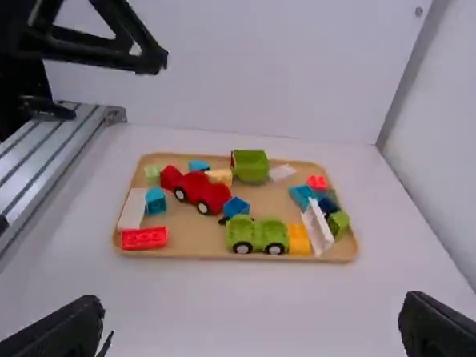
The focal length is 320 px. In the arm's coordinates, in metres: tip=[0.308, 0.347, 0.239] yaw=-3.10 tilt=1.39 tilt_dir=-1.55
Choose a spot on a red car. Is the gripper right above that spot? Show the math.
Red car: pixel (201, 193)
Going straight down, the gripper lands: below the image
Offset right in the image ≈ -0.056 m
Offset up in the image ≈ 0.366 m
Image right, in the arm's axes = (cos(yaw), sin(yaw)) = (cos(-3.10), sin(-3.10)) = (-0.999, -0.042)
Image up, in the arm's axes = (-sin(yaw), cos(yaw)) = (0.042, -0.999)
Move = offset right × image right + offset up × image up = -0.056 × (-0.999, -0.042) + 0.366 × (0.042, -0.999) = (0.071, -0.363) m
Target = tip + move = (0.308, 0.347) + (0.071, -0.363) = (0.379, -0.016) m
Distance to move = √(0.071² + (-0.363)²) = 0.370 m
Lined up (within 0.02 m)? 0.370 ≥ 0.02, so no
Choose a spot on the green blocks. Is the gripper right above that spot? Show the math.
Green blocks: pixel (258, 234)
Going straight down, the gripper lands: below the image
Offset right in the image ≈ 0.040 m
Offset up in the image ≈ 0.292 m
Image right, in the arm's axes = (cos(yaw), sin(yaw)) = (cos(-3.10), sin(-3.10)) = (-0.999, -0.042)
Image up, in the arm's axes = (-sin(yaw), cos(yaw)) = (0.042, -0.999)
Move = offset right × image right + offset up × image up = 0.040 × (-0.999, -0.042) + 0.292 × (0.042, -0.999) = (-0.028, -0.293) m
Target = tip + move = (0.308, 0.347) + (-0.028, -0.293) = (0.280, 0.054) m
Distance to move = √((-0.028)² + (-0.293)²) = 0.294 m
Lined up (within 0.02 m)? 0.294 ≥ 0.02, so no
